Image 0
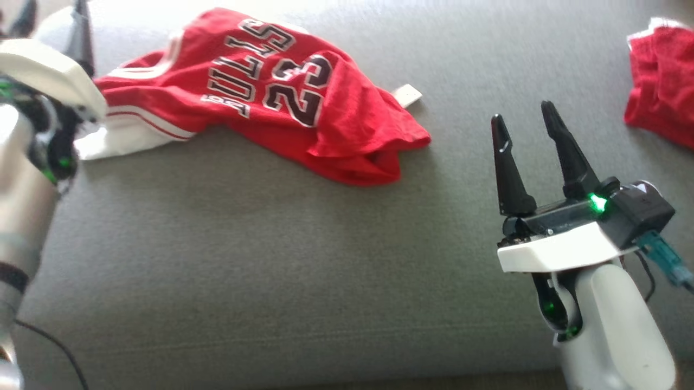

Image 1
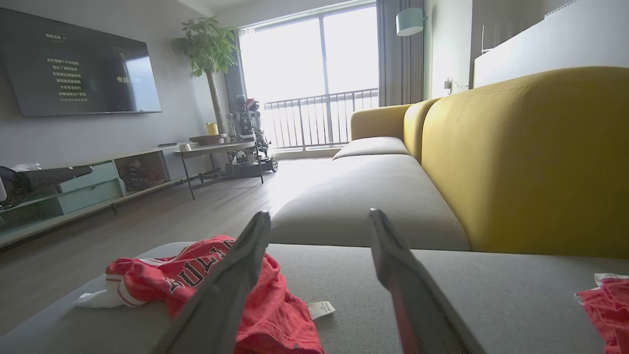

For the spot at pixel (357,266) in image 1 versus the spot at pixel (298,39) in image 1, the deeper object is the spot at pixel (298,39) in image 1.
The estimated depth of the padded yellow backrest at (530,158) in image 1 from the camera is 45 cm.
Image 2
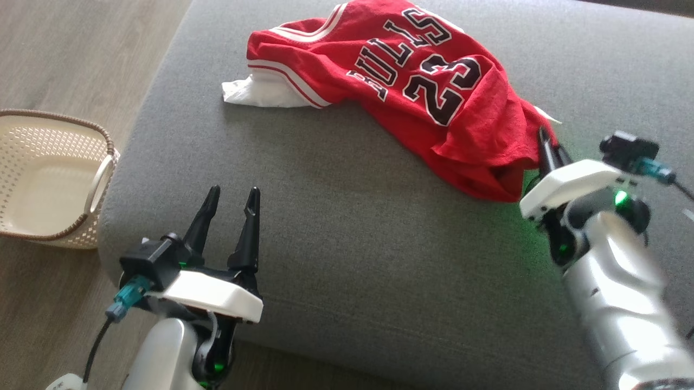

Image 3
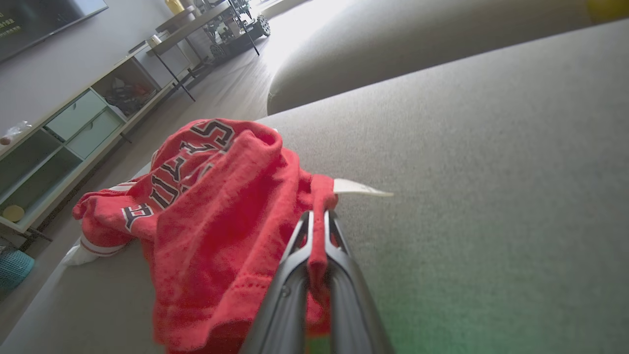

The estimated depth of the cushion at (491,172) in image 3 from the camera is 15 cm.
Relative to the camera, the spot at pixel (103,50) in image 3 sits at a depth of 197 cm.
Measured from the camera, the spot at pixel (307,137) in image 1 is 377 cm away.
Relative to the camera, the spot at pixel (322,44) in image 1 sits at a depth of 335 cm.
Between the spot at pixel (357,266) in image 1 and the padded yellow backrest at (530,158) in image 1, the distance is 39 cm.
